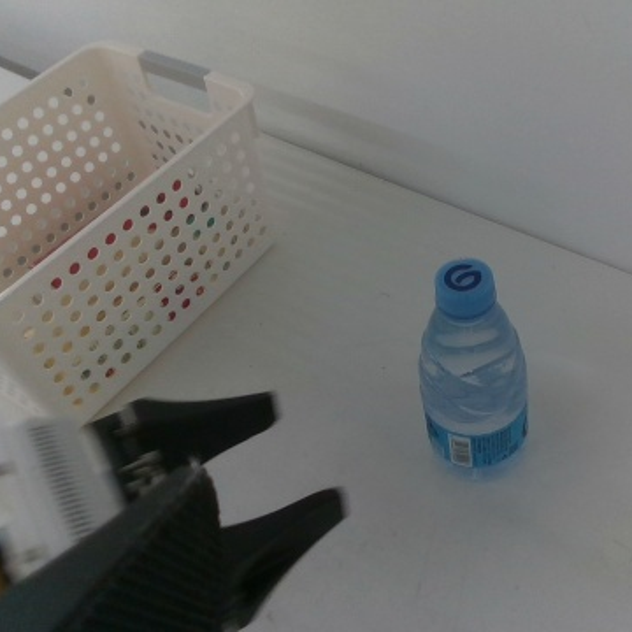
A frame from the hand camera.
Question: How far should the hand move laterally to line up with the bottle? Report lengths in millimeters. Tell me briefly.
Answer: Something like 21 mm right.

